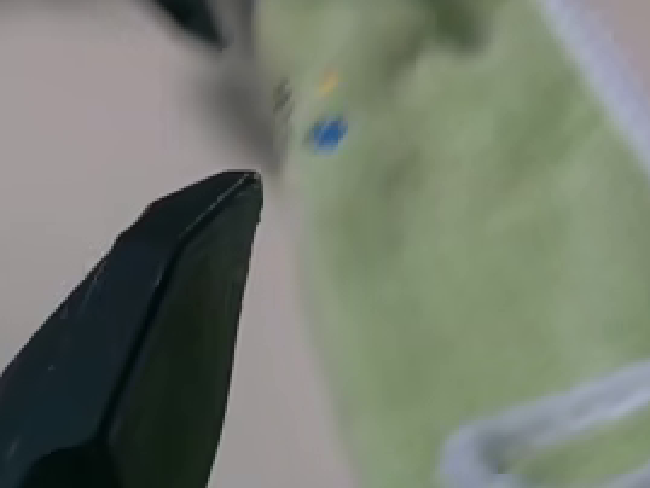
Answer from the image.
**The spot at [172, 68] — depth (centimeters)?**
34.2 cm.

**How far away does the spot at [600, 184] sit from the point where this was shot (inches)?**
11.0 in.

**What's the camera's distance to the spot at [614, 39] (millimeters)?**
334 mm.

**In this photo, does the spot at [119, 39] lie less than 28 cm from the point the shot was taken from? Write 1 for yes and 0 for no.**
0

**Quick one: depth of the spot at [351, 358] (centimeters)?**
25.5 cm.

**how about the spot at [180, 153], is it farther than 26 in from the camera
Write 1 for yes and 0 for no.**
0

